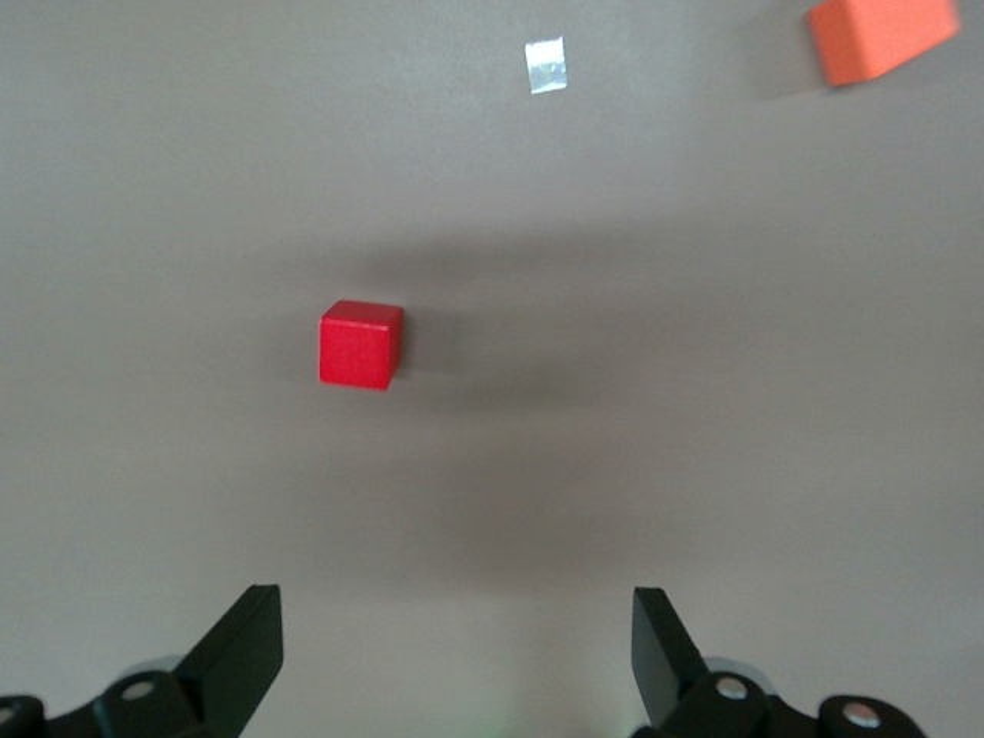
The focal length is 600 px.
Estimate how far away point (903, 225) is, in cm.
42.0
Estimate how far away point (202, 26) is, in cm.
37.9
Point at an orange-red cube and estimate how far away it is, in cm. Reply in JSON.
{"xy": [880, 34], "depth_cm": 33.5}
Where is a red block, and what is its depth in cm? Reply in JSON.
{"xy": [363, 343], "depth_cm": 41.1}
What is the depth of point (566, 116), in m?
0.397
